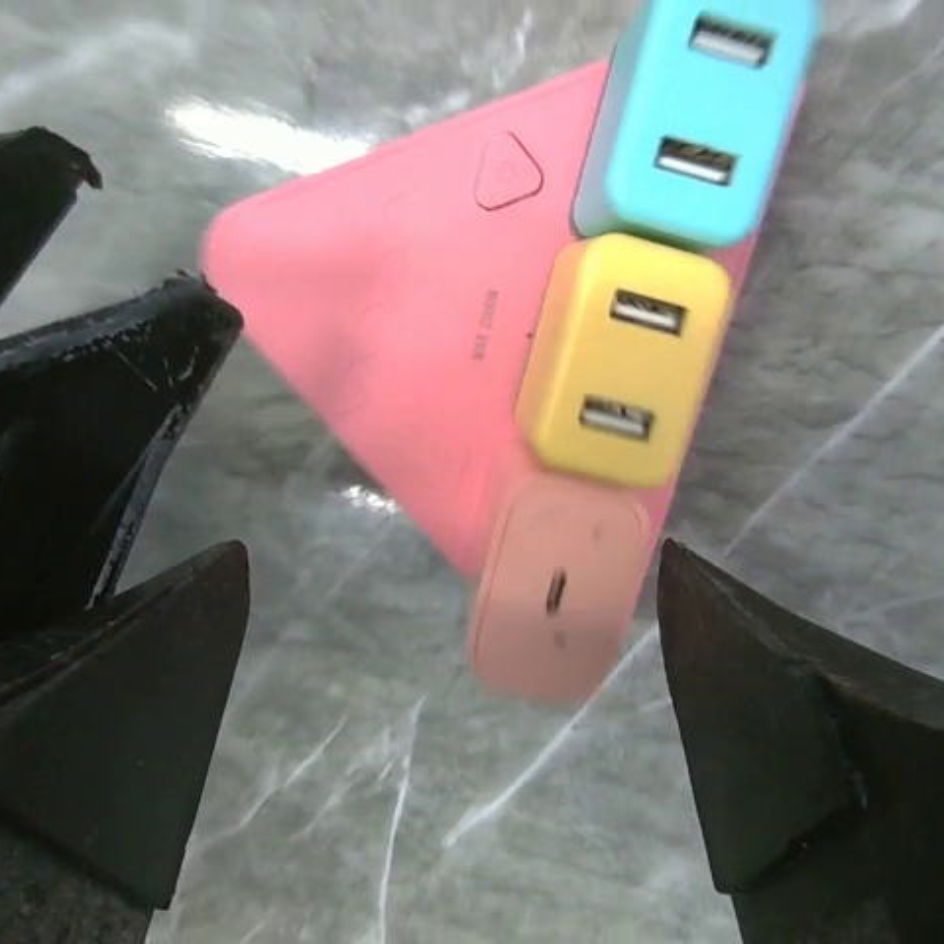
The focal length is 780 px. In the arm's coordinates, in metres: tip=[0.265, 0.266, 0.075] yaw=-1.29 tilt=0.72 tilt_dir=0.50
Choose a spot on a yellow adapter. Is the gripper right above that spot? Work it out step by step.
Yellow adapter: at (632, 319)
Spot straight below the gripper: (476, 527)
Offset right in the picture ≈ 0.033 m
Offset up in the picture ≈ 0.047 m
Picture right, in the arm's axes = (cos(yaw), sin(yaw)) = (cos(-1.29), sin(-1.29)) = (0.277, -0.961)
Picture up, in the arm's axes = (-sin(yaw), cos(yaw)) = (0.961, 0.277)
Move = offset right × picture right + offset up × picture up = 0.033 × (0.277, -0.961) + 0.047 × (0.961, 0.277) = (0.054, -0.019) m
Target = tip + move = (0.265, 0.266) + (0.054, -0.019) = (0.319, 0.247) m
Length of the move = √(0.054² + (-0.019)²) = 0.057 m
Lined up (within 0.02 m)? 0.057 ≥ 0.02, so no
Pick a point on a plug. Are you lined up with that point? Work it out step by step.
Plug: at (567, 559)
Spot straight below the gripper: (476, 527)
Offset right in the picture ≈ 0.023 m
Offset up in the picture ≈ 0.005 m, ignoring height (the point only appears below the landing spot because of the viewpoint)
Picture right, in the arm's axes = (cos(yaw), sin(yaw)) = (cos(-1.29), sin(-1.29)) = (0.277, -0.961)
Picture up, in the arm's axes = (-sin(yaw), cos(yaw)) = (0.961, 0.277)
Move = offset right × picture right + offset up × picture up = 0.023 × (0.277, -0.961) + 0.005 × (0.961, 0.277) = (0.011, -0.021) m
Target = tip + move = (0.265, 0.266) + (0.011, -0.021) = (0.276, 0.245) m
Length of the move = √(0.011² + (-0.021)²) = 0.024 m
Lined up (within 0.02 m)? 0.024 ≥ 0.02, so no
